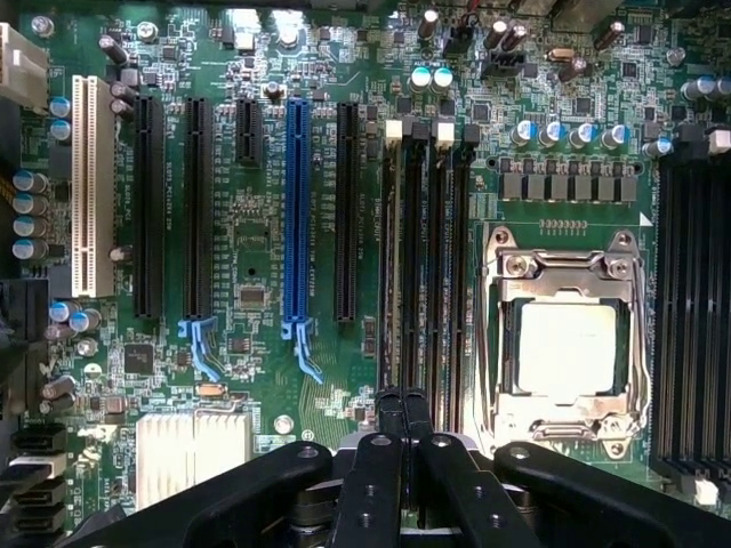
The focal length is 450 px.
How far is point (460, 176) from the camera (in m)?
0.190
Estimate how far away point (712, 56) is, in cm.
19.9
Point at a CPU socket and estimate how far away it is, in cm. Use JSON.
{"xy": [562, 364], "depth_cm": 19.2}
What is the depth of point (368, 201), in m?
0.193
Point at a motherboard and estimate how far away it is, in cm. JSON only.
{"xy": [288, 214], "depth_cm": 18.6}
